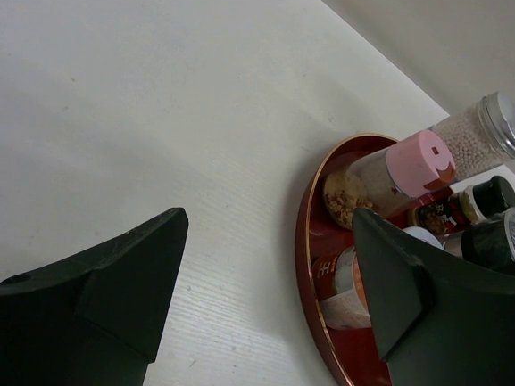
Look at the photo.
Set the gripper width for the pink cap: how wide is it? Reply in plain English.

Around 5 centimeters across.

Determine the distance from the pink cap seen at (421, 167) to the red tray seen at (348, 350). Reply in plain English.

16 centimeters or so.

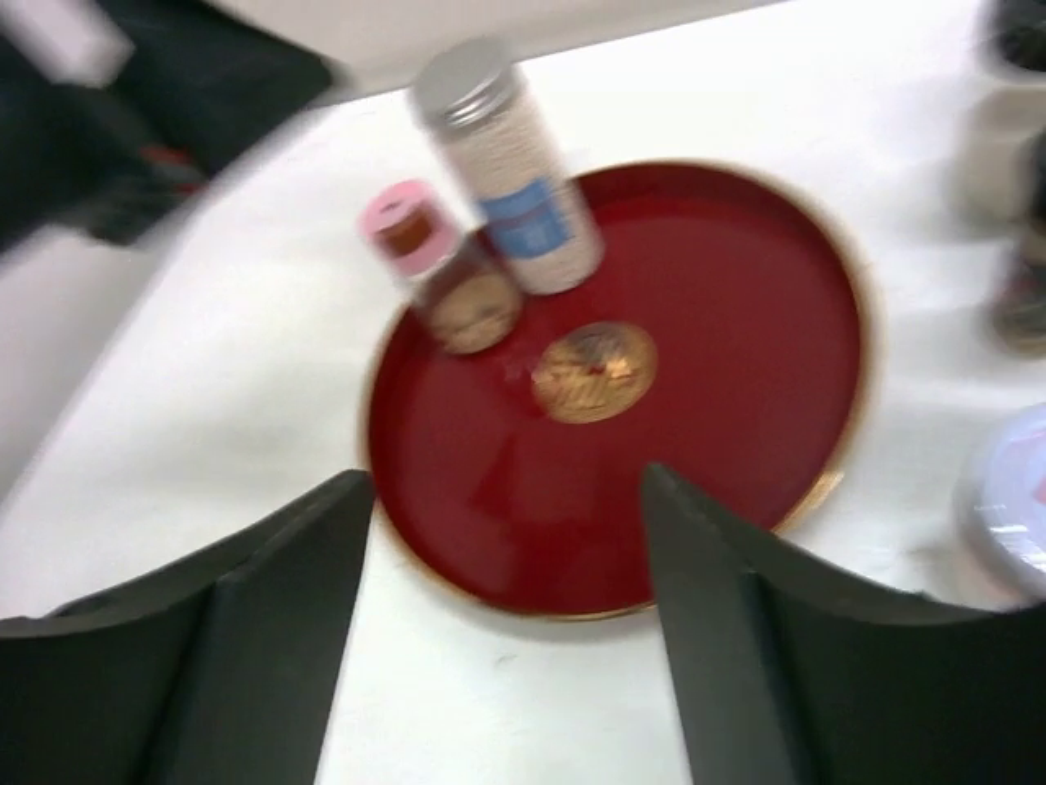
Set the gripper width for the silver-lidded jar seen at (469, 97): how wide is it? Reply in plain English.

Around 5 centimeters across.

Determine the distance from the red tray seen at (514, 502) to the silver-lidded jar seen at (469, 97). Reply in plain English.

21 centimeters or so.

